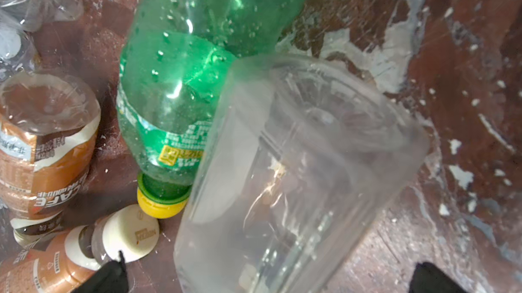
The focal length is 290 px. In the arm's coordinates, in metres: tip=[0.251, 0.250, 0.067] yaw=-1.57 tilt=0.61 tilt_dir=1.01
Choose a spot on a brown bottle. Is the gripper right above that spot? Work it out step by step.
Brown bottle: at (43, 115)
Spot straight below the gripper: (261, 275)
Offset right in the picture: about -0.154 m
Offset up in the picture: about 0.035 m
Picture right, in the arm's axes = (cos(yaw), sin(yaw)) = (cos(-1.57), sin(-1.57)) = (0.001, -1.000)
Picture up, in the arm's axes = (-sin(yaw), cos(yaw)) = (1.000, 0.001)
Move = offset right * picture right + offset up * picture up = -0.154 * (0.001, -1.000) + 0.035 * (1.000, 0.001) = (0.035, 0.154) m
Goal = tip + move = (0.251, 0.250) + (0.035, 0.154) = (0.286, 0.404) m
Length of the move = sqrt(0.035^2 + 0.154^2) = 0.158 m
Lined up (within 0.02 m)? 0.158 >= 0.02, so no
